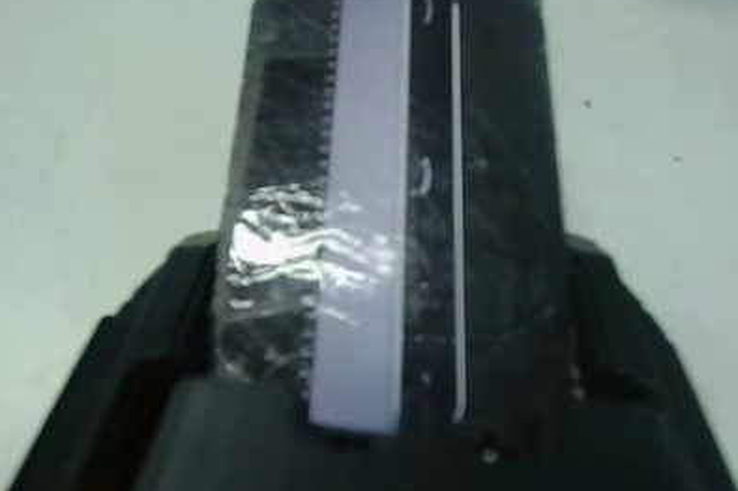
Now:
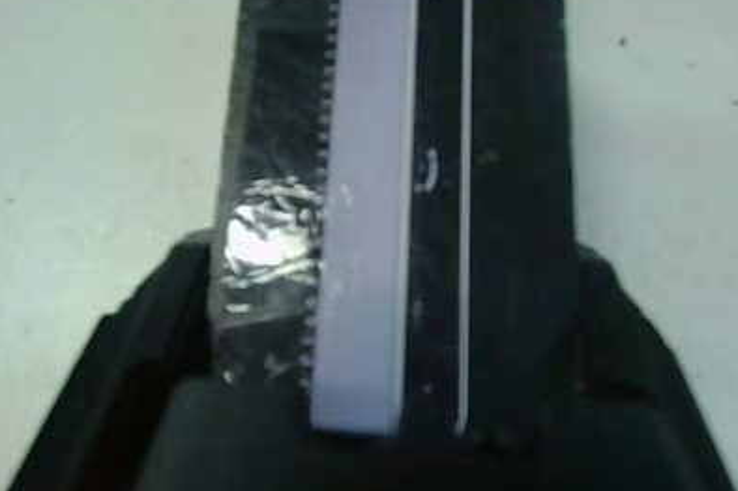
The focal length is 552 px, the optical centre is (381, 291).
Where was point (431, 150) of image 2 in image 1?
moved
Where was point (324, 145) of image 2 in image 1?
moved
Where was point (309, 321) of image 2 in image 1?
moved
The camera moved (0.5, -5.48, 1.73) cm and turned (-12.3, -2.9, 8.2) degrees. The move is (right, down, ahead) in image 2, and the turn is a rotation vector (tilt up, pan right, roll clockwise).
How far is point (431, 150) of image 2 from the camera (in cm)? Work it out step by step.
Match in image 1: it moved, so can't triangulate
Depth ≈ 9.1 cm
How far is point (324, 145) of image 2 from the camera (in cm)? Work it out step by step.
Match in image 1: it moved, so can't triangulate
Depth ≈ 9.1 cm
